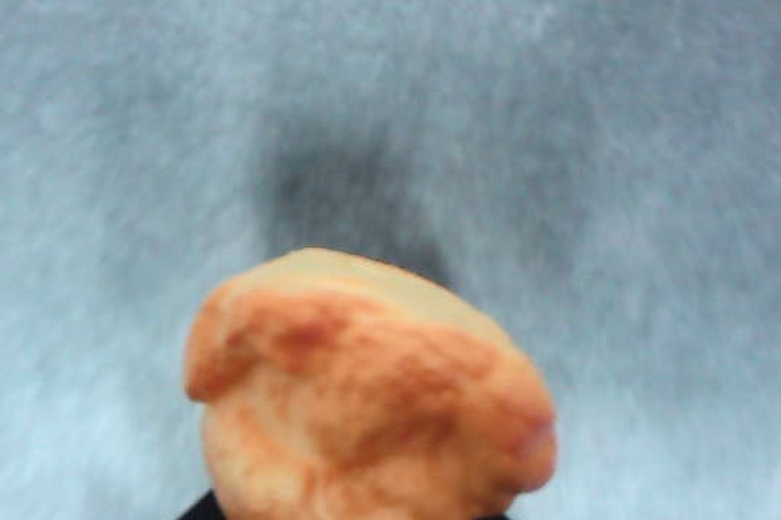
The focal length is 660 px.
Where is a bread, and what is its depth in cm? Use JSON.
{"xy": [379, 418], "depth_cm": 7.9}
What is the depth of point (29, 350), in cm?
13.6
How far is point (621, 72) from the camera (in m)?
0.11
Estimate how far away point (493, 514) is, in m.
0.09
